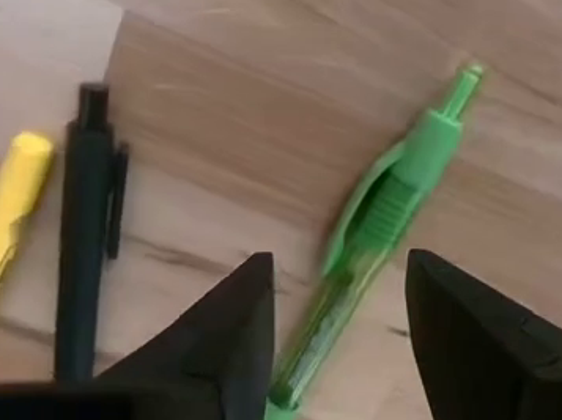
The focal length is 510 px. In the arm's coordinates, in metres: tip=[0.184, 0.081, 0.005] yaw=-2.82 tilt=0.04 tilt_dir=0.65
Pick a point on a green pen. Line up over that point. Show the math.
Green pen: at (394, 189)
Going straight down, the gripper lands at: (333, 230)
Gap right in the picture ≈ 0.014 m
Gap up in the picture ≈ 0.012 m
Picture right, in the arm's axes = (cos(yaw), sin(yaw)) = (cos(-2.82), sin(-2.82)) = (-0.949, -0.316)
Picture up, in the arm's axes = (-sin(yaw), cos(yaw)) = (0.316, -0.949)
Move = gap right × picture right + gap up × picture up = 0.014 × (-0.949, -0.316) + 0.012 × (0.316, -0.949) = (-0.009, -0.016) m
Goal = tip + move = (0.184, 0.081) + (-0.009, -0.016) = (0.175, 0.065) m
Length of the move = √((-0.009)² + (-0.016)²) = 0.018 m
Lined up before moving (within 0.02 m)? 0.018 < 0.02, so yes
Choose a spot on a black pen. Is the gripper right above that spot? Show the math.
Black pen: at (96, 164)
Going straight down, the gripper lands at: (333, 230)
Gap right in the picture ≈ -0.055 m
Gap up in the picture ≈ 0.018 m
Picture right, in the arm's axes = (cos(yaw), sin(yaw)) = (cos(-2.82), sin(-2.82)) = (-0.949, -0.316)
Picture up, in the arm's axes = (-sin(yaw), cos(yaw)) = (0.316, -0.949)
Move = gap right × picture right + gap up × picture up = -0.055 × (-0.949, -0.316) + 0.018 × (0.316, -0.949) = (0.058, 0.000) m
Goal = tip + move = (0.184, 0.081) + (0.058, 0.000) = (0.242, 0.081) m
Length of the move = √(0.058² + 0.000²) = 0.058 m
Lined up (within 0.02 m)? 0.058 ≥ 0.02, so no
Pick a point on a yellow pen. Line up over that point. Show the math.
Yellow pen: at (30, 153)
Going straight down, the gripper lands at: (333, 230)
Gap right in the picture ≈ -0.070 m
Gap up in the picture ≈ 0.021 m
Picture right, in the arm's axes = (cos(yaw), sin(yaw)) = (cos(-2.82), sin(-2.82)) = (-0.949, -0.316)
Picture up, in the arm's axes = (-sin(yaw), cos(yaw)) = (0.316, -0.949)
Move = gap right × picture right + gap up × picture up = -0.070 × (-0.949, -0.316) + 0.021 × (0.316, -0.949) = (0.073, 0.002) m
Goal = tip + move = (0.184, 0.081) + (0.073, 0.002) = (0.257, 0.083) m
Length of the move = √(0.073² + 0.002²) = 0.073 m
Lined up before moving (within 0.02 m)? 0.073 ≥ 0.02, so no
